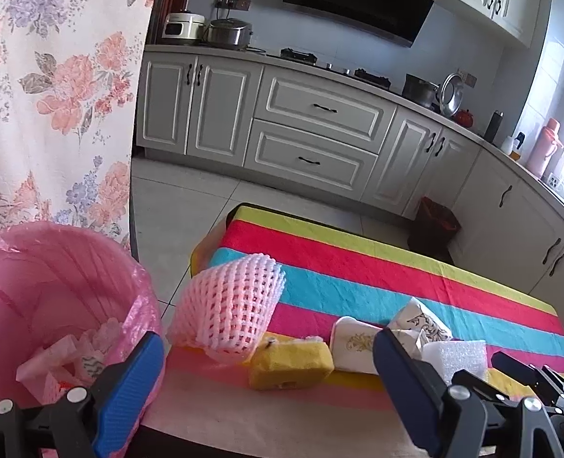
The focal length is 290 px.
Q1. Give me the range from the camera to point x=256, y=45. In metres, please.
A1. 1.76 meters

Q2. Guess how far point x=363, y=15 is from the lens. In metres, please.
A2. 1.46 meters

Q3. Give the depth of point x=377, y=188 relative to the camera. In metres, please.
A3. 1.69 meters

